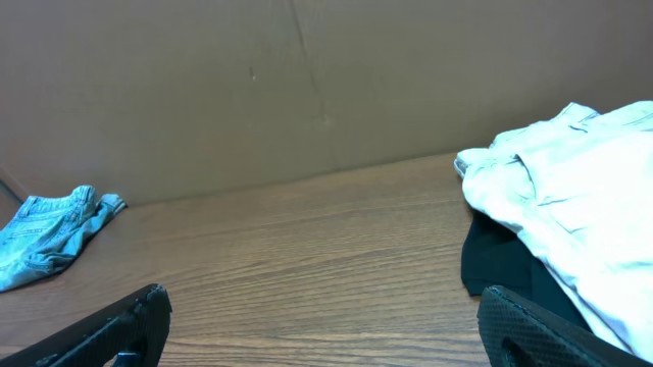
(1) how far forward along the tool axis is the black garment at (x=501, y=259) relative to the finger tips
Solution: Approximately 0.189 m.
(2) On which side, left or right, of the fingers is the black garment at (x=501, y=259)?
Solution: Right.
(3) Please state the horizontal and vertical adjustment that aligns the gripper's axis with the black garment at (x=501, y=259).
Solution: 0.171 m to the right / 0.130 m down.
